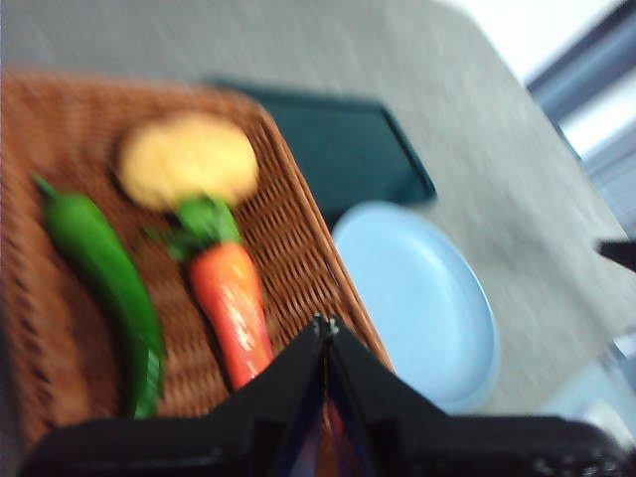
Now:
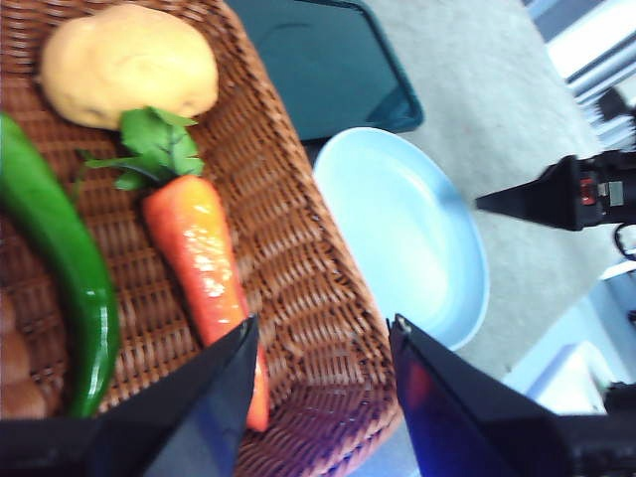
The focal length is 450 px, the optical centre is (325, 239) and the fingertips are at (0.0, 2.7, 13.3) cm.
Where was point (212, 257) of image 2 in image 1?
[244, 312]
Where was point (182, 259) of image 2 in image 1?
[219, 314]
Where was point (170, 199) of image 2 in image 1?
[213, 264]
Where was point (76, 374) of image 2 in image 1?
[124, 408]
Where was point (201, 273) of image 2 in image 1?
[234, 326]
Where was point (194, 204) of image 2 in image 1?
[232, 268]
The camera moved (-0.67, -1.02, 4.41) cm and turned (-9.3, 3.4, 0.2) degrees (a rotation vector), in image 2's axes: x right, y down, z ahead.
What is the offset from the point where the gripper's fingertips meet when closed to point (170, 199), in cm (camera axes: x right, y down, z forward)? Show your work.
Same point in image 1: (213, 264)
Lens distortion: small
Without the rotation = (213, 264) rotated by (9.3, -3.4, -0.2) degrees = (184, 191)
Shift in x = 184 − 170 = 14 px
Pixels from centre = 184 − 325 = -141 px
Depth = (focal length × move right − pixels from centre × move ahead) ÷ shift = (450 × (-0.67) − (-141) × 4.41) ÷ 14 = (-301.5 − (-621.81)) ÷ 14 = 320.31 ÷ 14 = 22.9 cm
Right of the camera = (x − centre x) × depth ÷ focal length = (170 − 325) × 22.9 ÷ 450 = -7.9 cm
Down from the camera = (y − centre y) × depth ÷ focal length = (199 − 239) × 22.9 ÷ 450 = -2.0 cm
Offset = (right, down, depth) − fingertips = (-7.9, -2.0, 22.9) − (0.0, 2.7, 13.3) = (-7.9, -4.7, 9.6) cm
Between the fingers? no
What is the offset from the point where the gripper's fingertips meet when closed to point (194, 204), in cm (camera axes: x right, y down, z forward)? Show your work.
Same point in image 1: (232, 268)
Lens distortion: small
Without the rotation = (232, 268) rotated by (9.3, -3.4, -0.2) degrees = (203, 195)
Shift in x = 203 − 194 = 9 px, too small to triangulate
Estimated depth ≈ 23.9 cm
Right of the camera = (x − centre x) × depth ÷ focal length = (194 − 325) × 23.9 ÷ 450 = -7.0 cm
Down from the camera = (y − centre y) × depth ÷ focal length = (204 − 239) × 23.9 ÷ 450 = -1.9 cm
Offset = (right, down, depth) − fingertips = (-7.0, -1.9, 23.9) − (0.0, 2.7, 13.3) = (-7.0, -4.6, 10.6) cm
Between the fingers? no
